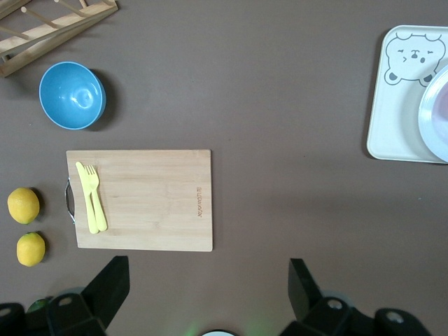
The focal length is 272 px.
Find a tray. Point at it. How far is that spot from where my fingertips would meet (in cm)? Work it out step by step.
Where the fingertips would meet: at (209, 273), depth ≈ 16.4 cm
Tray: at (399, 106), depth ≈ 56.1 cm
Forward = object depth - fingertip depth = 56.1 - 16.4 = 39.7 cm
Right of the fingertips ≈ 37.1 cm
Down from the fingertips ≈ -19.8 cm
Distance = √(forward² + right² + down²) = √(39.7² + 37.1² + (-19.8)²) = 57.8 cm
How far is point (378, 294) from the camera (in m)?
0.638
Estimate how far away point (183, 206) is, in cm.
61.9
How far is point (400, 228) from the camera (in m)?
0.607
